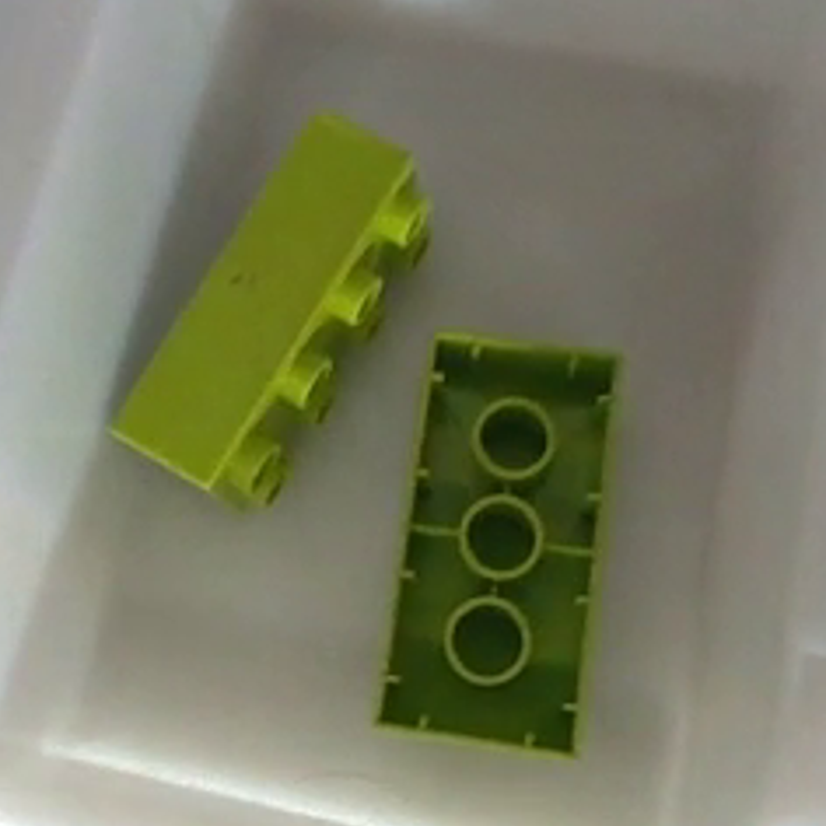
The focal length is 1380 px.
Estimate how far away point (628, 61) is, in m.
0.261
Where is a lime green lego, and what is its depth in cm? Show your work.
Location: (243, 369)
Endpoints: (182, 477), (384, 141)
Apparent size = sqrt((384 - 182)^2 + (477 - 141)^2) = 392 px
Physical size: about 6.4 cm
Distance = focal length * physical size / apparent size = 1380 * 6.4 / 392 = 22.5 cm
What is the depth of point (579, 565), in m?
0.218
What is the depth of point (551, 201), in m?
0.256
